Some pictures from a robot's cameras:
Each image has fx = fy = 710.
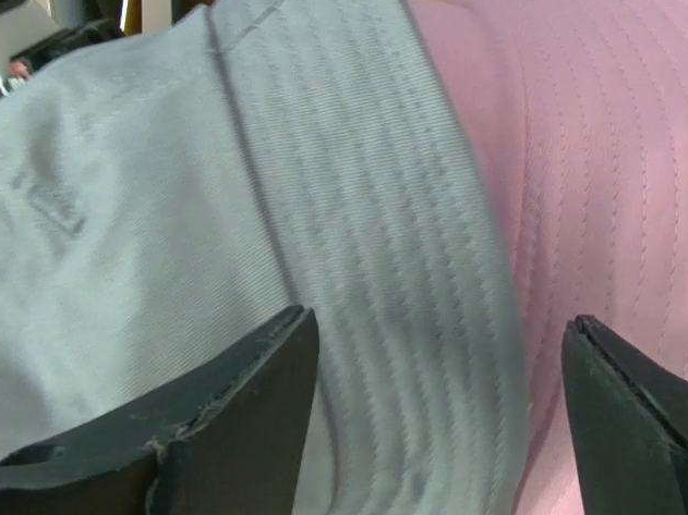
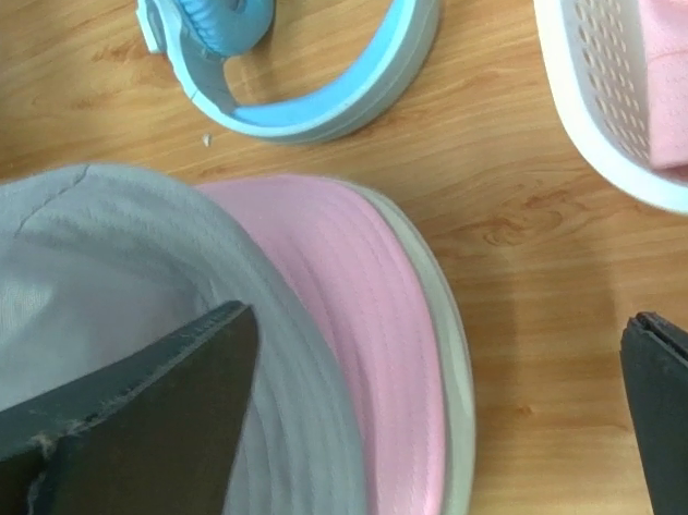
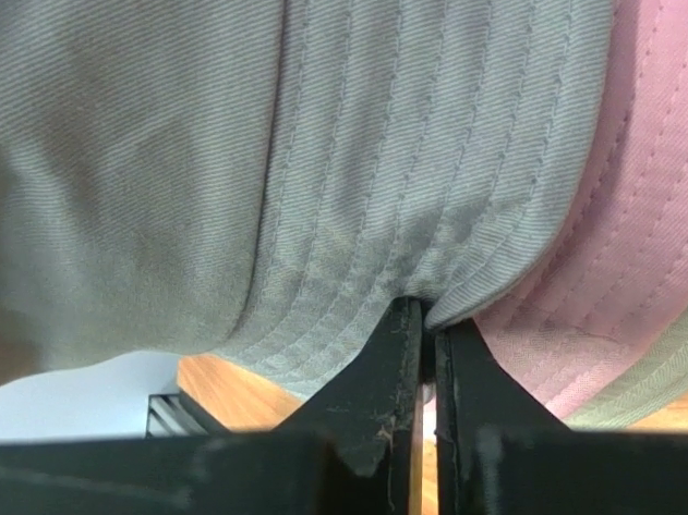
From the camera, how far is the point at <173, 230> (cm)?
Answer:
12
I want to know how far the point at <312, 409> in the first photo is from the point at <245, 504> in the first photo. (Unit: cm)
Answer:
6
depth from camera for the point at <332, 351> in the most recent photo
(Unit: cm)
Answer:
14
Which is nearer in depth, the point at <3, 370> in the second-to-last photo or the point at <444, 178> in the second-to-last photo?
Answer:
point at <3, 370> in the second-to-last photo
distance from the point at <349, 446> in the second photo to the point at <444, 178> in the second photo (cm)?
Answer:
22
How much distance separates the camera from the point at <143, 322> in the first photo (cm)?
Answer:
17
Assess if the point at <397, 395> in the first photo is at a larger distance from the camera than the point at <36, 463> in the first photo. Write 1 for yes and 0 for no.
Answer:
1
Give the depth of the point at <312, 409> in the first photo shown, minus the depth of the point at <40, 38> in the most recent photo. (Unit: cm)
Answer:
6
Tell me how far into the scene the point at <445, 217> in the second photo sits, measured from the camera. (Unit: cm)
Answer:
41
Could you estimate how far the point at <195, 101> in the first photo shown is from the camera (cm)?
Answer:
17
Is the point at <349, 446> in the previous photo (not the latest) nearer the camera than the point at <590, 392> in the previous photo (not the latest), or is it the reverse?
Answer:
point at <349, 446> in the previous photo (not the latest)
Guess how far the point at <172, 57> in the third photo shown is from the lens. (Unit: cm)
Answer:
11
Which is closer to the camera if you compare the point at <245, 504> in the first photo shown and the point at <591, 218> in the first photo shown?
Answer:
point at <245, 504> in the first photo shown
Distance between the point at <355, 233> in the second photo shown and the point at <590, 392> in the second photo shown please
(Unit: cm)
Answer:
18
